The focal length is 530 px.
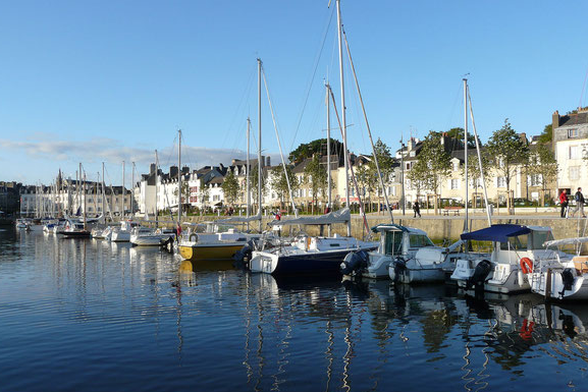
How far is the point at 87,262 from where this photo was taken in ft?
135

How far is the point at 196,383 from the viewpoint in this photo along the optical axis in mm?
11853

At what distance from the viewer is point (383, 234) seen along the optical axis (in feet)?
98.6

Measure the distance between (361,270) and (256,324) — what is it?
1240 centimetres

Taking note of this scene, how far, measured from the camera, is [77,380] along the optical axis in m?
12.2

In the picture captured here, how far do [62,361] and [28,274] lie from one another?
868 inches

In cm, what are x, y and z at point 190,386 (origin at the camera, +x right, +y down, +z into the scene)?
(-229, 420, 1165)

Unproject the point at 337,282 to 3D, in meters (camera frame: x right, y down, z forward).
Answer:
(2.37, 4.69, 28.61)

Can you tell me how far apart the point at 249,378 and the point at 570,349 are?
8.99m

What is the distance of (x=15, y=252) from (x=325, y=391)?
50253mm

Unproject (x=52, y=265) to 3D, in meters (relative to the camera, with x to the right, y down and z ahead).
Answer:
(-17.72, 5.09, 38.73)

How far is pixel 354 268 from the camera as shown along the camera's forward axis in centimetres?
2860

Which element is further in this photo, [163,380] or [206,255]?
[206,255]

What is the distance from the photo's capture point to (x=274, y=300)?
22.9 m

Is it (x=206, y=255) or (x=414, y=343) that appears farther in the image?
(x=206, y=255)

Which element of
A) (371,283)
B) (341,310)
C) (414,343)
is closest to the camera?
(414,343)

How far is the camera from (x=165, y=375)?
40.8 ft

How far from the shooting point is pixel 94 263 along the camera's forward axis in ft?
132

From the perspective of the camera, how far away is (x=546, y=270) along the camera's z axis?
21.7m

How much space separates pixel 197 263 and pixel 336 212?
1190cm

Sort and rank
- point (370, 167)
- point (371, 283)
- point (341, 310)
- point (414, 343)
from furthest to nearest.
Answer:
1. point (370, 167)
2. point (371, 283)
3. point (341, 310)
4. point (414, 343)

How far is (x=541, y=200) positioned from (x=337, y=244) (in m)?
49.7

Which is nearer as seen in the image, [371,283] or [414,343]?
[414,343]
